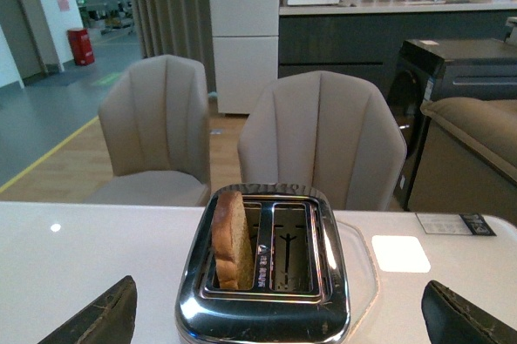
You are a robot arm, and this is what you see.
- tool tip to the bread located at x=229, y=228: 231 millimetres.
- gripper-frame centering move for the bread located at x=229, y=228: 28 millimetres to the left, then 108 millimetres down.
